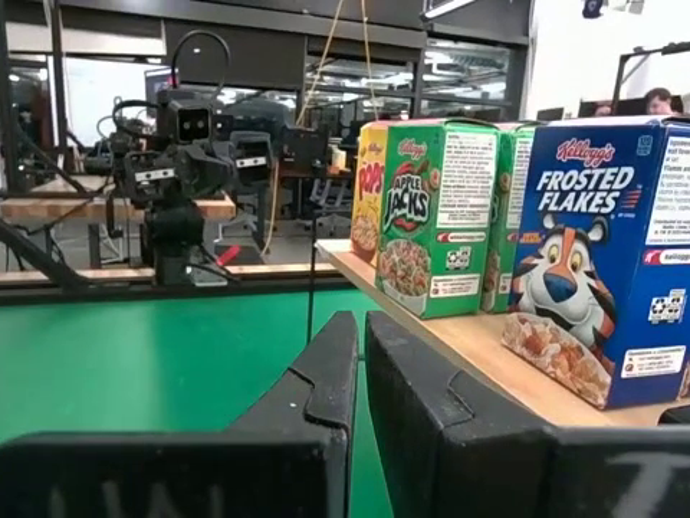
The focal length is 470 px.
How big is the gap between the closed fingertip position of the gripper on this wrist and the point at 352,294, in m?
0.68

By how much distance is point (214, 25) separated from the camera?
4340mm

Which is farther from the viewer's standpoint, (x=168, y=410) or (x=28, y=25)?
(x=28, y=25)

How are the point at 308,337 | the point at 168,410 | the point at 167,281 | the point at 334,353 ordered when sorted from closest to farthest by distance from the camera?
the point at 334,353 < the point at 168,410 < the point at 308,337 < the point at 167,281

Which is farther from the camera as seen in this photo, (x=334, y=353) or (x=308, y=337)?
(x=308, y=337)

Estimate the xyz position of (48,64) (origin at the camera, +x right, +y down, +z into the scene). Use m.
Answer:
(-2.220, -1.457, 3.424)

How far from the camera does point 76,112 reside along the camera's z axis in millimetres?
3639

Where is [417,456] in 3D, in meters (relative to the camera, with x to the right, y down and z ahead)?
(0.010, 0.028, 0.068)

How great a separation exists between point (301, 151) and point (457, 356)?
367.7 centimetres

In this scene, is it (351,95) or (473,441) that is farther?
(351,95)

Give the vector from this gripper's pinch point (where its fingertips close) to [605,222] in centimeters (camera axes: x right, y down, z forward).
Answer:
(10.4, -3.4, 9.4)

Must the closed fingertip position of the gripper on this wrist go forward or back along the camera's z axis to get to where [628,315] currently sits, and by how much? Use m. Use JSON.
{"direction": "forward", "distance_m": 0.087}

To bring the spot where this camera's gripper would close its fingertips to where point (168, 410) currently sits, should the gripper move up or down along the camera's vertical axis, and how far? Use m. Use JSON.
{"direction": "down", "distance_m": 0.120}

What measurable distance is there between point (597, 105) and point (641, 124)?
171.19 inches

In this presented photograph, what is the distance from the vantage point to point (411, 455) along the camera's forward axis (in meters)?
0.07

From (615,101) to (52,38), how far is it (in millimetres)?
4307

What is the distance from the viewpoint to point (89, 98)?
12.013 feet

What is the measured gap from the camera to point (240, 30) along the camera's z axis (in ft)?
14.40

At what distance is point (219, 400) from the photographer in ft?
1.48

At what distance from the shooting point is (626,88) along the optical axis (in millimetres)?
3713

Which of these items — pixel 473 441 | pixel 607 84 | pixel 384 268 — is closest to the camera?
pixel 473 441

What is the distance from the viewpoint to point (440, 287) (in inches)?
11.55

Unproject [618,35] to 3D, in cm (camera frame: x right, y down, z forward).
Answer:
(247.3, -202.1, 432.3)

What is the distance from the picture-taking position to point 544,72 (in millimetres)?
4693

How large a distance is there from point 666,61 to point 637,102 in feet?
1.11

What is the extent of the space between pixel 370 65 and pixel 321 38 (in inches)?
21.41

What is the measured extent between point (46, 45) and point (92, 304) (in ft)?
13.57
